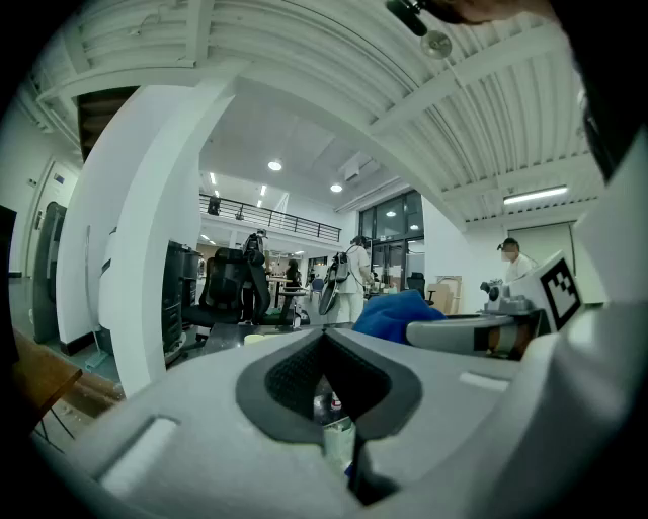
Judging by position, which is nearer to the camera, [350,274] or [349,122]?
[349,122]

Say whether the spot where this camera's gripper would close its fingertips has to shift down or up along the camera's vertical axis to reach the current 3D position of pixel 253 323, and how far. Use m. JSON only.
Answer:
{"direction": "down", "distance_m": 0.637}

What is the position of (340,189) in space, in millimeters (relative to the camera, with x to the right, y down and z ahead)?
(788, -3231, 6921)

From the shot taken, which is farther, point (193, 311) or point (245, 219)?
point (245, 219)

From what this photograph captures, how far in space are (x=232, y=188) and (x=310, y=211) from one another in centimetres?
397.7

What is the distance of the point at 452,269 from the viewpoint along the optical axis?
3.678 m

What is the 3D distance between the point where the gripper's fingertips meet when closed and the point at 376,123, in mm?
2025

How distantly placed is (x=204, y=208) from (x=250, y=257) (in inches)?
231.36

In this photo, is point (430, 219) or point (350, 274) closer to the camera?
point (350, 274)

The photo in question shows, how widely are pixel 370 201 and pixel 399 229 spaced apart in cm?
201.5

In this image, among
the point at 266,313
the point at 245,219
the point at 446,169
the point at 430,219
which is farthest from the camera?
the point at 245,219

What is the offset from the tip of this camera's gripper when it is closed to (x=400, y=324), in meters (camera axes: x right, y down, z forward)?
(0.072, 0.019, 0.034)

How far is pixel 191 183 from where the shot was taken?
7.014ft

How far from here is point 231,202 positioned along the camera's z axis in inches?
229.18

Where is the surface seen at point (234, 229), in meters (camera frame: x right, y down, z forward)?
(-3.564, -1.075, 5.517)

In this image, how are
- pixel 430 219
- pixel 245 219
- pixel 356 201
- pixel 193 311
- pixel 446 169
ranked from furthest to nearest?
pixel 356 201 → pixel 245 219 → pixel 430 219 → pixel 446 169 → pixel 193 311

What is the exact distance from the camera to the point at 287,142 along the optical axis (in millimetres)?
4608

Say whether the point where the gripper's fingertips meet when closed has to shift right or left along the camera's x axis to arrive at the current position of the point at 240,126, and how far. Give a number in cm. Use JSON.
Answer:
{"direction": "left", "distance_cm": 271.2}

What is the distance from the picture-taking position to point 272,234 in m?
6.384

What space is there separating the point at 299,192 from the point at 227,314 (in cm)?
684.2

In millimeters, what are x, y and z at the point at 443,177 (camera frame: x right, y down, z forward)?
(2010, -1323, 2009)

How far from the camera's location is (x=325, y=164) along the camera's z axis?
572.9cm

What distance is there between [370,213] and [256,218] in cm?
539.1

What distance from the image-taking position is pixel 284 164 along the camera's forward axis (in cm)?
569.8

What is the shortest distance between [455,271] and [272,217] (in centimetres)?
725.9

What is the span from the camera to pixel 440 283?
385.8cm

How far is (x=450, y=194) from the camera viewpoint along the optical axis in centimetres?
225.6
